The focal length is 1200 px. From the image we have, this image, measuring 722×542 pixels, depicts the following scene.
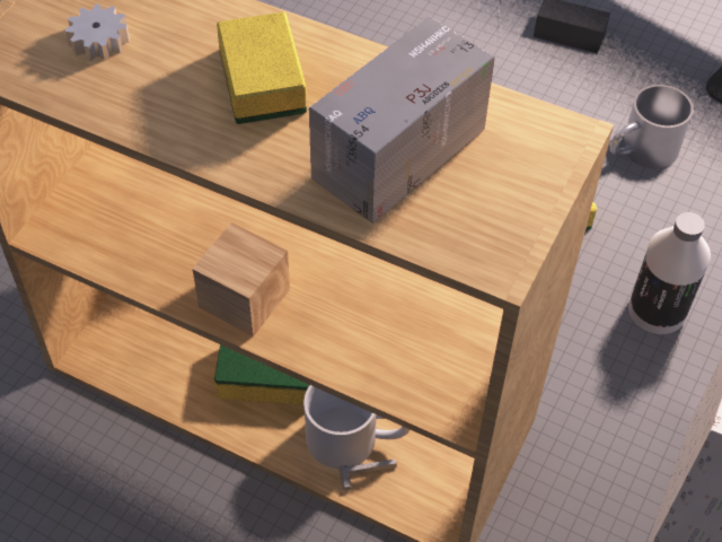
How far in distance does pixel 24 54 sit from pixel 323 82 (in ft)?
0.83

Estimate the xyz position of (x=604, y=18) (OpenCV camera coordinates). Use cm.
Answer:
(33.2, -34.5, 165.9)

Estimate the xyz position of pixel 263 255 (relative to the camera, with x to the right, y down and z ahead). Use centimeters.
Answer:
(-8.8, -1.4, 108.6)

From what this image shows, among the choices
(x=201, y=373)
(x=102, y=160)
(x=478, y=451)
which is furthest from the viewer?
(x=201, y=373)

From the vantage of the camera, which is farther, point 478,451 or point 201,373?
point 201,373

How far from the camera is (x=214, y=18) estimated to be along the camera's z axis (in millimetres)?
1021

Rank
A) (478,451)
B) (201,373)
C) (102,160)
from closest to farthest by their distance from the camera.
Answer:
(478,451)
(102,160)
(201,373)

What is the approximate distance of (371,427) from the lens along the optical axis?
1250mm

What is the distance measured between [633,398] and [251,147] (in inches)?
24.47

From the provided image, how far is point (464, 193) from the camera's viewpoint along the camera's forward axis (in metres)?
0.91

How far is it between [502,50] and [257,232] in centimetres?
64.0

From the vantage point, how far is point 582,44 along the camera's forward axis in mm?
1672

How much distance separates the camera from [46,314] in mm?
1293

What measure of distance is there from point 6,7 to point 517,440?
0.65 metres

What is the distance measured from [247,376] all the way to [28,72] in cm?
45.3

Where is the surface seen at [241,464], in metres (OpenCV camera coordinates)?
(-0.129, 0.210, 1.301)

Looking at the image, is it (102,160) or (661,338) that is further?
(661,338)

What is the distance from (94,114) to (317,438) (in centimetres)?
45.3

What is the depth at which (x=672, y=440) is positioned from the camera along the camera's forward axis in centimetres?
132.6

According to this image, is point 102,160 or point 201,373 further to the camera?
point 201,373

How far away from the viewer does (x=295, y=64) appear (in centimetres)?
94.5

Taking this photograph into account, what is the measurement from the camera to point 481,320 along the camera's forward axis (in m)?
1.12

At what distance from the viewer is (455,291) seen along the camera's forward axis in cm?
114.1
